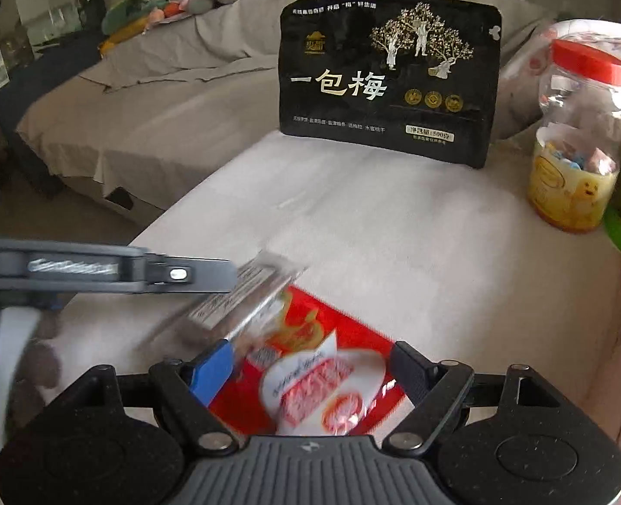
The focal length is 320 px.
When point (184, 324) and point (273, 393) are compared by camera distance, the farther is point (184, 324).
How much farther point (230, 8) is than point (400, 188) from the camera: 662 mm.
From the lens, point (227, 85) is about 812 mm away.
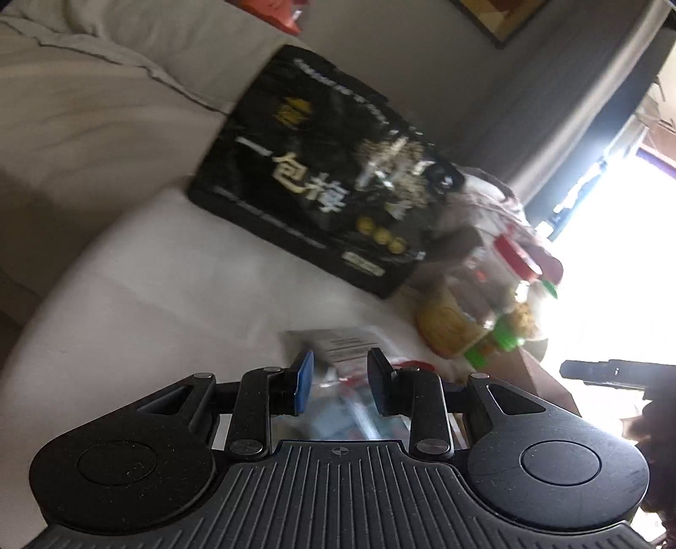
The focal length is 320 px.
When point (464, 67) and point (344, 298) are compared by camera distance, the farther is point (464, 67).
How much farther point (124, 241) is than point (113, 294) from the camera: 29 mm.
From the lens, point (298, 49) is about 218 mm away.
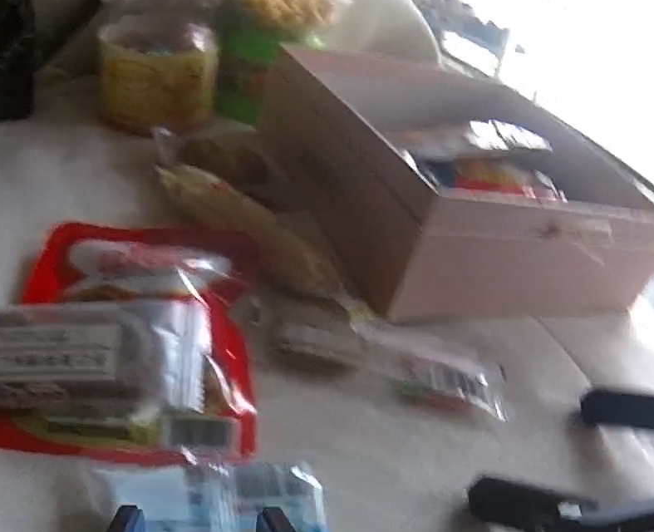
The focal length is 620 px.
When point (490, 126) and point (651, 28) are compared by camera distance, the farther is point (651, 28).
How much farther point (598, 12) is than point (235, 366) from the camera: 2082 mm.
From the lens, point (257, 369) is about 245 mm away.
